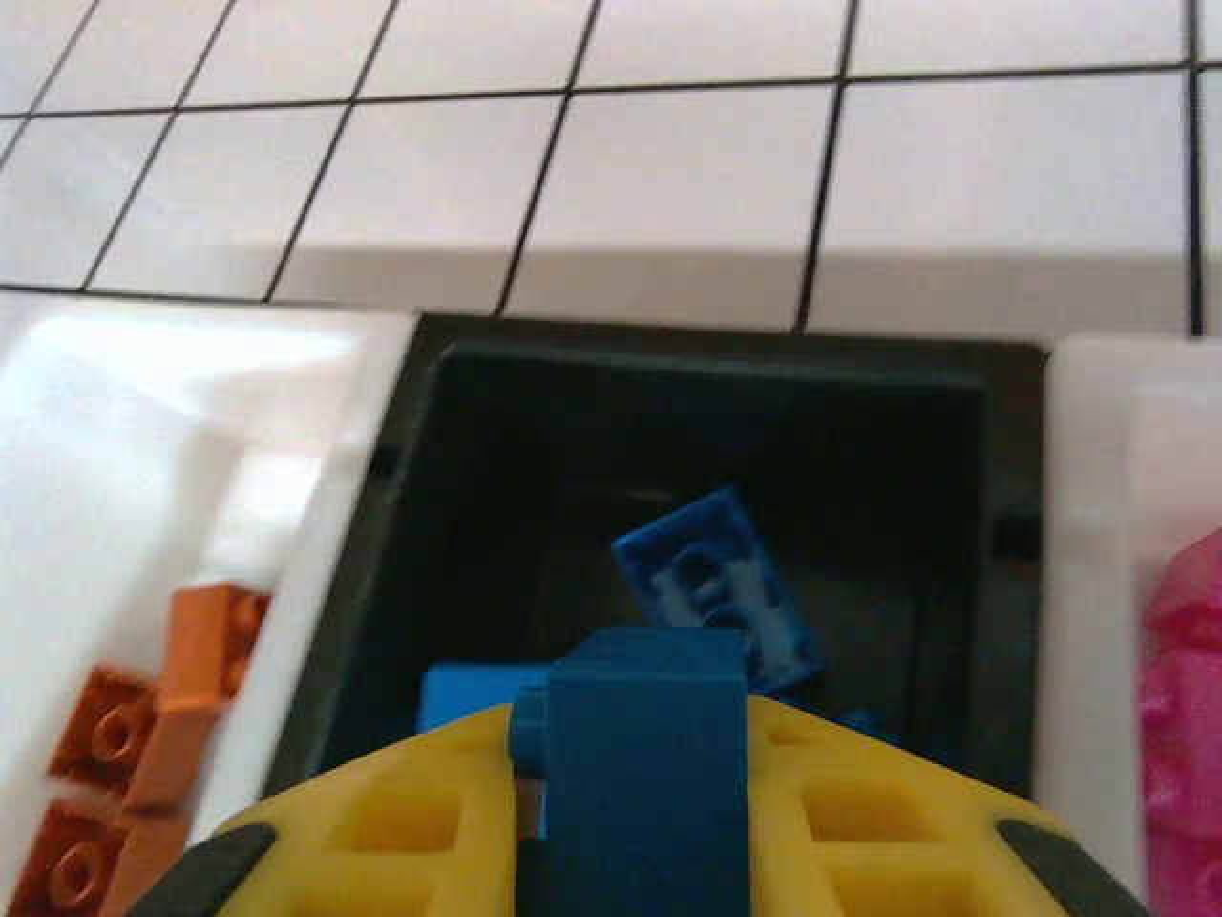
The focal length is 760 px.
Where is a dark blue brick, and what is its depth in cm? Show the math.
Pixel: (644, 755)
Edge pixels: (543, 773), (747, 771)
Apparent size = sqrt((747 - 543)**2 + (773 - 771)**2) = 204 px
Physical size ~ 1.8 cm
Depth = focal length * physical size / apparent size = 760 * 1.8 / 204 = 6.7 cm
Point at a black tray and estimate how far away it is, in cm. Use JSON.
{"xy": [705, 344], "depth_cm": 13.9}
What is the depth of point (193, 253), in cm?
30.9
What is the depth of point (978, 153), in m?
0.229
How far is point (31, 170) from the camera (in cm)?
36.4
